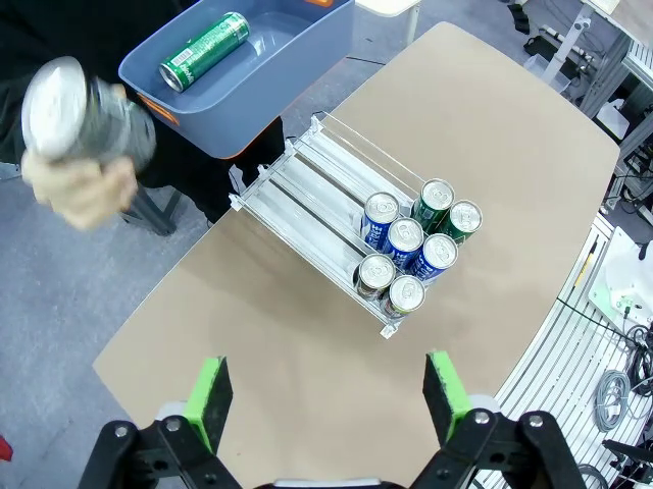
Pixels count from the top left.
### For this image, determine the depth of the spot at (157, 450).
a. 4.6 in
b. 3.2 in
b.

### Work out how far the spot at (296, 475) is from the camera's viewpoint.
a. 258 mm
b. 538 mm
b.

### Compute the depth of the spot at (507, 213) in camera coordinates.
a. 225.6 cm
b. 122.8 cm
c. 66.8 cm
c.

